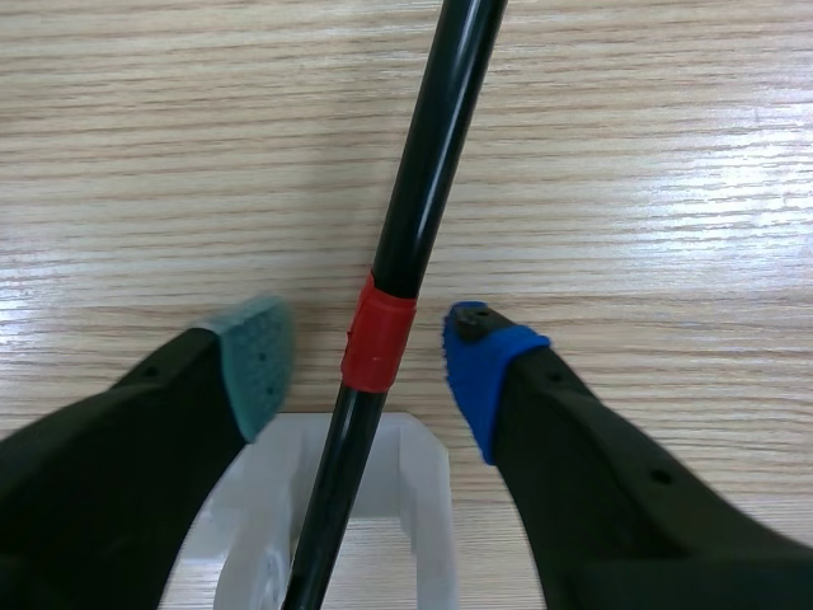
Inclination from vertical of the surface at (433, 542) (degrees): 84
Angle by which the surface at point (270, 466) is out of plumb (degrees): 9
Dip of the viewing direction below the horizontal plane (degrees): 64
